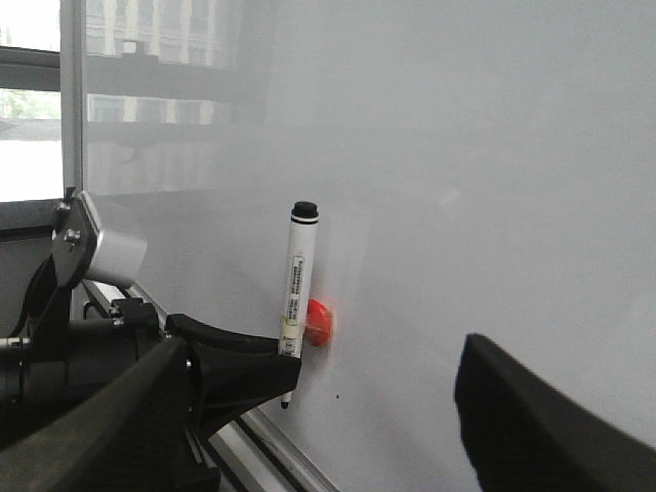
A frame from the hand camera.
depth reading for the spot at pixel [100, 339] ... 0.24 m.
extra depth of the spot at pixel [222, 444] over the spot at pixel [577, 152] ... 0.23 m.
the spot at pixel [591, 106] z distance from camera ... 0.18 m.
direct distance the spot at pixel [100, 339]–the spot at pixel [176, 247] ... 0.22 m.
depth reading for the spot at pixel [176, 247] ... 0.45 m.
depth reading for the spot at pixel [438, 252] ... 0.24 m.
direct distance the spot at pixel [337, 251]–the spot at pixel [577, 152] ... 0.14 m.
